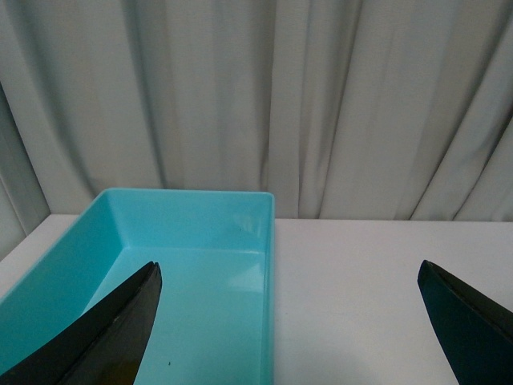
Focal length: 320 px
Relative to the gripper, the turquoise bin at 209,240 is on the left.
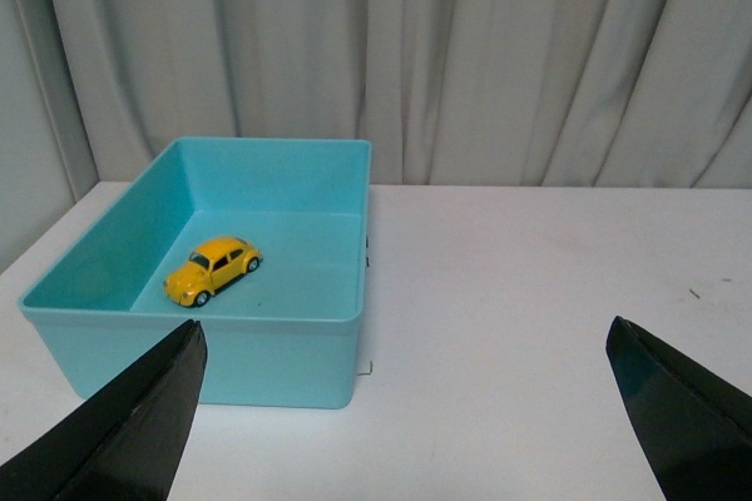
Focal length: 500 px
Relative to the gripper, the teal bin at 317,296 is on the left.
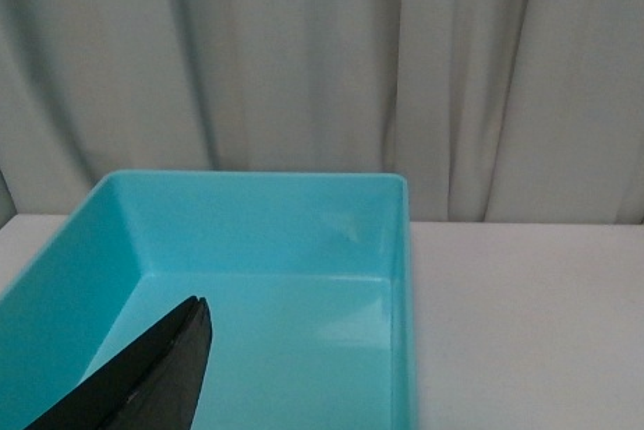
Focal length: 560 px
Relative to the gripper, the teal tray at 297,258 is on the left.
